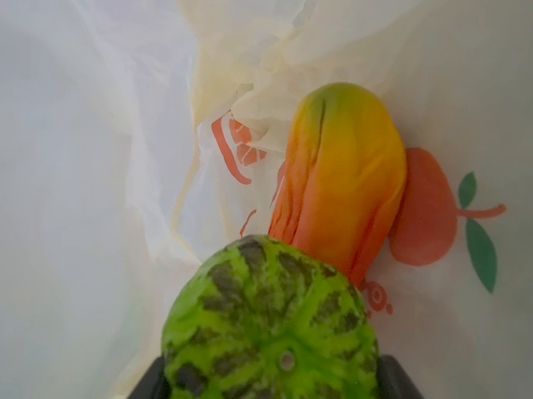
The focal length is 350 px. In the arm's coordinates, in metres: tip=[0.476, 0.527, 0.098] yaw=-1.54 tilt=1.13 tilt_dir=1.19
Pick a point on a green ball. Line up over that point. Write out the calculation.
Green ball: pixel (271, 324)
Where the gripper would land: (454, 319)
Error right in the image ~ 0.010 m (as if seen from straight overhead; perspective puts the point's pixel left of the landing spot)
Error up in the image ~ 0.020 m
Image right, in the arm's axes = (cos(yaw), sin(yaw)) = (cos(-1.54), sin(-1.54)) = (0.031, -1.000)
Image up, in the arm's axes = (-sin(yaw), cos(yaw)) = (1.000, 0.031)
Move = error right * image right + error up * image up = 0.010 * (0.031, -1.000) + 0.020 * (1.000, 0.031) = (0.020, -0.009) m
Goal = tip + move = (0.476, 0.527) + (0.020, -0.009) = (0.496, 0.518) m
Distance to move = sqrt(0.020**2 + (-0.009)**2) = 0.022 m
Already lined up (within 0.02 m)? 0.022 >= 0.02, so no
